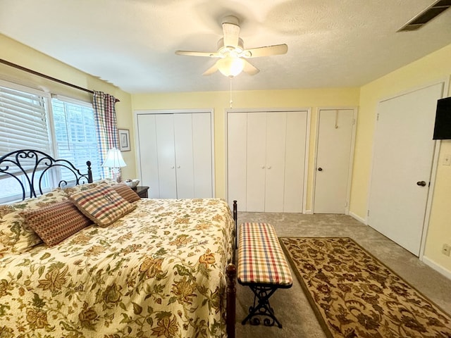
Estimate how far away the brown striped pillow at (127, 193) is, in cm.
234.6
